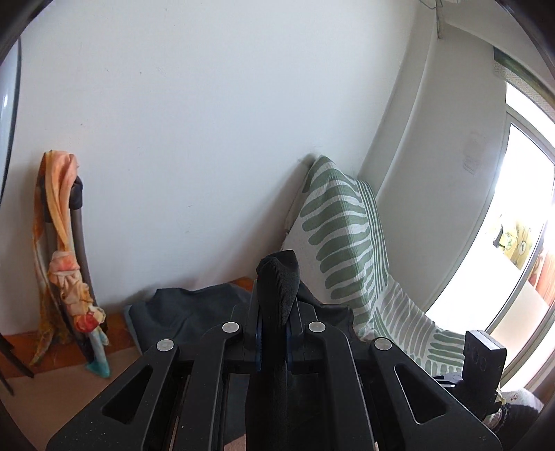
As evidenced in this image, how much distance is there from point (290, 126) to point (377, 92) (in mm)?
558

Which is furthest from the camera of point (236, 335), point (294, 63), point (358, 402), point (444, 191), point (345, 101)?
point (444, 191)

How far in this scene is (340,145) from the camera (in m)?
0.670

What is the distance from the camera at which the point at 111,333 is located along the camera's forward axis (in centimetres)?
27.7

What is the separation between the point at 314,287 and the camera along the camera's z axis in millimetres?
563

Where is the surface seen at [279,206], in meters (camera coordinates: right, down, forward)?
(0.013, -0.063, 0.588)

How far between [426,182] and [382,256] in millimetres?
572

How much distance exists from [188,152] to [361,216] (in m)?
0.559

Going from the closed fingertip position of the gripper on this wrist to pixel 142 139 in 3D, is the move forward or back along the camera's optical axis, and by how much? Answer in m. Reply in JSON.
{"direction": "forward", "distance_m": 0.101}

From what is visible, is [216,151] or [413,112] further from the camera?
[413,112]

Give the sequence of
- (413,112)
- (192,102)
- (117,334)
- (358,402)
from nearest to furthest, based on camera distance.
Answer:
(358,402) < (192,102) < (117,334) < (413,112)

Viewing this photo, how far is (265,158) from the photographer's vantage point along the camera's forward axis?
0.442m

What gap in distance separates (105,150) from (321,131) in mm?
519

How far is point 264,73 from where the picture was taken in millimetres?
308

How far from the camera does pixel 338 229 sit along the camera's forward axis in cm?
54.4

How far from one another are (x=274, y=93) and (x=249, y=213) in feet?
0.906

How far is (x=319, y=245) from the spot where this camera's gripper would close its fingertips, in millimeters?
444

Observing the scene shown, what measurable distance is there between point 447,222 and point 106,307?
1.530 metres

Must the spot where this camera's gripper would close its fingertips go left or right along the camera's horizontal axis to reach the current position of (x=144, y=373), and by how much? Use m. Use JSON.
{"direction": "left", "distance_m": 0.044}

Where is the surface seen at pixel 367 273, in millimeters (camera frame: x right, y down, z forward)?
(284, 135, 602)

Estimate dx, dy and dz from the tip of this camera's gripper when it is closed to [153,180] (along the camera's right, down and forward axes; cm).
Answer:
(-18.1, -10.8, 14.9)

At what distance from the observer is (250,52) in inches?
10.28

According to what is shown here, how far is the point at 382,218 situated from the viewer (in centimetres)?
116.0

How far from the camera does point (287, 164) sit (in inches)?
20.29

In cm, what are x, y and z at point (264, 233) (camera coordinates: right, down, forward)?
(-2.9, 1.2, 60.2)

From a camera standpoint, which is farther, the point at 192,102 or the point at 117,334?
the point at 117,334
